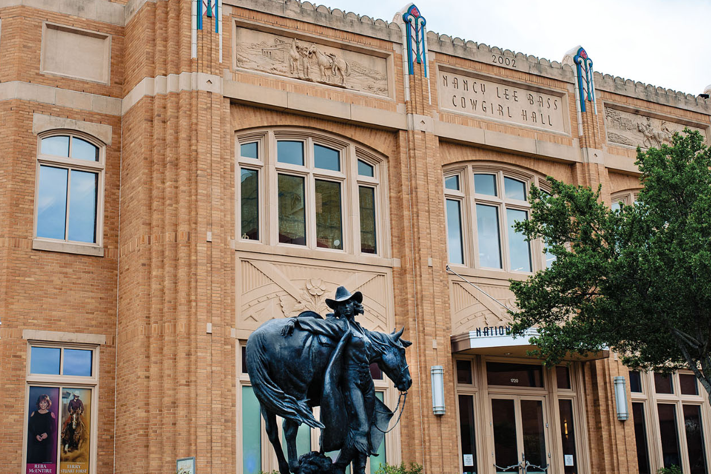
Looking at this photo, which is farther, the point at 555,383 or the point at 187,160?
the point at 555,383

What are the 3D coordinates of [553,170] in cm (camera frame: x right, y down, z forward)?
(557, -188, 2824)

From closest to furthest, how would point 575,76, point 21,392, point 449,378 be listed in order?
point 21,392 → point 449,378 → point 575,76

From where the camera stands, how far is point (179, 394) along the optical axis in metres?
20.6

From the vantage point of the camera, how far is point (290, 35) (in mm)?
24389

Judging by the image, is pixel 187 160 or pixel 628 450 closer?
pixel 187 160

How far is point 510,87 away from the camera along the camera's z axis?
27.9m

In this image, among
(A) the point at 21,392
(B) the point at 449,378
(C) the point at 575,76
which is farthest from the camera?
(C) the point at 575,76

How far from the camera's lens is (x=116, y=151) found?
2330 cm

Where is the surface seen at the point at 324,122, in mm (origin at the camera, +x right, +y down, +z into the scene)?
(-789, -2882, 24622)

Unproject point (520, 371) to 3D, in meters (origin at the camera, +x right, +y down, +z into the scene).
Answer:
(4.28, 3.50, 26.11)

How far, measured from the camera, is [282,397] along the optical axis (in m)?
13.7

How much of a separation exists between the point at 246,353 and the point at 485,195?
47.5ft

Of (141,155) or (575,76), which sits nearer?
(141,155)

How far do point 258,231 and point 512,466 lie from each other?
28.8 feet

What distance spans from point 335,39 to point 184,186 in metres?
6.08

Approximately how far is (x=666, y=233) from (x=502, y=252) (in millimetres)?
10166

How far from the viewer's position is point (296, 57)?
80.0 feet

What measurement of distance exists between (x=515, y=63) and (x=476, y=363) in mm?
8617

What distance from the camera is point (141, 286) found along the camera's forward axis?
21.3 m

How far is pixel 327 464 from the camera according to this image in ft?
45.3

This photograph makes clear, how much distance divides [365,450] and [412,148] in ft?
41.7

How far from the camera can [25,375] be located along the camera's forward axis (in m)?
20.9
